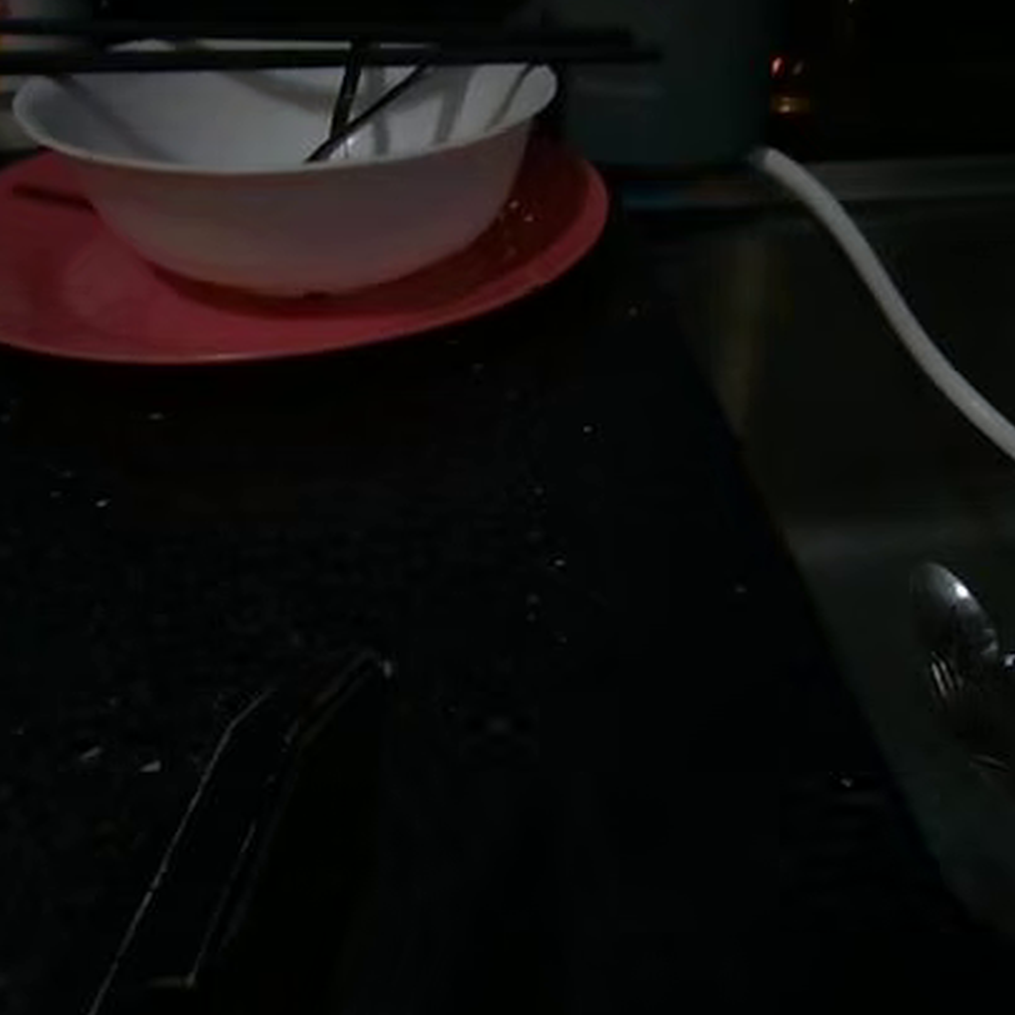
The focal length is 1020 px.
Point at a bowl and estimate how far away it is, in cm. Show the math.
Pixel: (286, 239)
Endpoints: (80, 186), (513, 177)
Span in pixels = sqrt((513 - 80)**2 + (186 - 177)**2) = 433 px
Physical span ~ 12.1 cm
Depth = focal length * physical span / span in pixels = 1020 * 12.1 / 433 = 28.5 cm
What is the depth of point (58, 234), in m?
0.341
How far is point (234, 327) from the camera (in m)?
0.302
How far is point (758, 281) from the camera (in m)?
0.478
